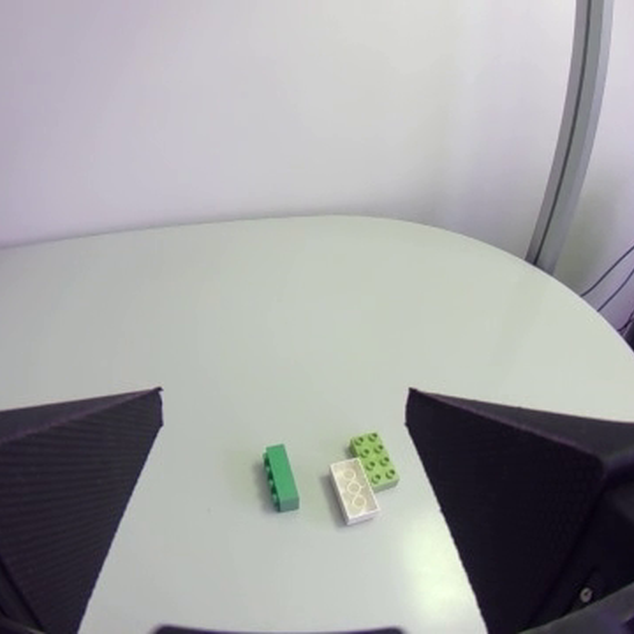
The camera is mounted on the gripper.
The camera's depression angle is 41°.
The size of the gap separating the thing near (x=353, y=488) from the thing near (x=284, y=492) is 3.6 cm.
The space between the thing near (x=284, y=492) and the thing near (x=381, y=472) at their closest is 6.9 cm.
